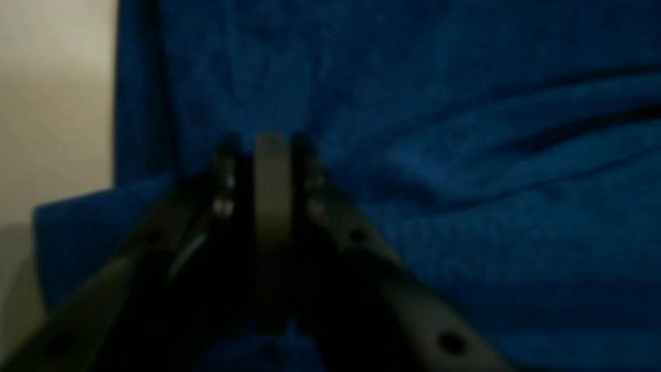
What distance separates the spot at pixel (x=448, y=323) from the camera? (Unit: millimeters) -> Depth: 68 mm.
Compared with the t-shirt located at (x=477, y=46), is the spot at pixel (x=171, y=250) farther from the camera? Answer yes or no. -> no
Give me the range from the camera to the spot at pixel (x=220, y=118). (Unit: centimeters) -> I'd estimate 12.4 cm.
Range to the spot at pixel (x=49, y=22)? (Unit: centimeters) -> Around 12.2 cm.
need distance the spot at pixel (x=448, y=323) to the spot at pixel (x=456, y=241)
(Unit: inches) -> It comes to 2.8 in.
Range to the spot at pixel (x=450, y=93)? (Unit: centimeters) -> Its depth is about 13.9 cm.
